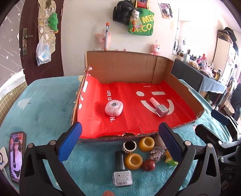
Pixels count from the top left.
What depth does the camera see the red liner at (132, 120) at, in metres? Use a full sentence.
=> From the viewpoint of this photo, the red liner at (132, 120) is 0.239 meters away.
Looking from the camera, how much further away is the cardboard box at (131, 72) than the table at (42, 108), in metres? Use a full sentence.
=> The extra depth of the cardboard box at (131, 72) over the table at (42, 108) is 0.147 meters.
Need the farther of the surface at (46, 51) and the surface at (104, 95) from the camera. Use a full sentence.
=> Between the surface at (104, 95) and the surface at (46, 51), the one that lies farther from the camera is the surface at (46, 51).
Tell me the distance between the pink case at (114, 107) and the nail polish bottle at (160, 107). (Unit: metres) Use a full sentence.
=> The actual distance between the pink case at (114, 107) and the nail polish bottle at (160, 107) is close to 0.140 meters.
